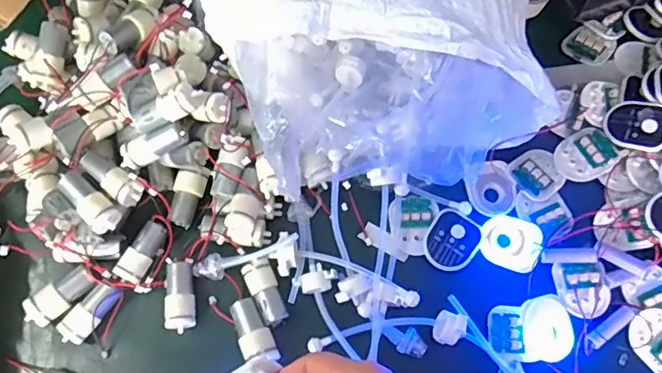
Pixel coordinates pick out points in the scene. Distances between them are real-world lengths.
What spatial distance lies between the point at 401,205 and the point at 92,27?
0.359 metres

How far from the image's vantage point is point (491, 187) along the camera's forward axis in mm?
552

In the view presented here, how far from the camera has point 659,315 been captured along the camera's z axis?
50.3 centimetres

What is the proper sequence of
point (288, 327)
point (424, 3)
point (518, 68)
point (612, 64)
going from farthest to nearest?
1. point (612, 64)
2. point (288, 327)
3. point (518, 68)
4. point (424, 3)

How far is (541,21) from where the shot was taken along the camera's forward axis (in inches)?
24.48

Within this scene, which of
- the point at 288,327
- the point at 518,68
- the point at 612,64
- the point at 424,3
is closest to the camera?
the point at 424,3

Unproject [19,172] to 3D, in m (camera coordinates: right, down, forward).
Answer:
(-0.288, -0.013, 0.503)

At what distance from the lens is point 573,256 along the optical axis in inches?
20.61

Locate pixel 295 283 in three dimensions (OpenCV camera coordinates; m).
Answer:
(-0.033, 0.091, 0.510)

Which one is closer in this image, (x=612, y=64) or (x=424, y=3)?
(x=424, y=3)

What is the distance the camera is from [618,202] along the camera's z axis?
0.534m

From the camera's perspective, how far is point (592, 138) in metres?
0.549

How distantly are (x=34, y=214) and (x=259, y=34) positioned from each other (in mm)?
291

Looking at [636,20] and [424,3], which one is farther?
[636,20]

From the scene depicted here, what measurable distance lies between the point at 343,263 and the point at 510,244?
16.5cm

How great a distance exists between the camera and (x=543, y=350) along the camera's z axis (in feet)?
1.634

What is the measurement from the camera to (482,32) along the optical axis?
0.440 metres

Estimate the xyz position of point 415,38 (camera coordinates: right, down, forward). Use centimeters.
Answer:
(6.6, -11.5, 42.4)

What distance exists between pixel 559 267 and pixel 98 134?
0.460m

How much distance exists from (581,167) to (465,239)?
0.141 m

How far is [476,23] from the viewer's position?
0.439 metres

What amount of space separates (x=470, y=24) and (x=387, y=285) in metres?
0.237

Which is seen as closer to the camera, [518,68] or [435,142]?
[518,68]
